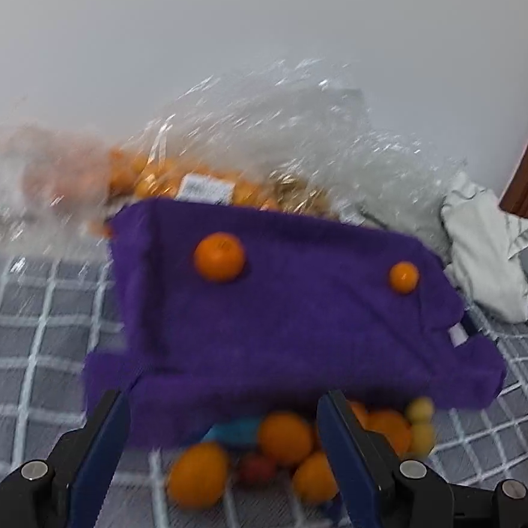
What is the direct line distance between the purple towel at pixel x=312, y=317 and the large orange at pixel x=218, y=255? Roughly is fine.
98 millimetres
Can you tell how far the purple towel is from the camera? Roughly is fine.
318 millimetres
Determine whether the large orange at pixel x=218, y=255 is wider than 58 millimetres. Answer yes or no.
no
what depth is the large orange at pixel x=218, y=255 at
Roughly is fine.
304 millimetres
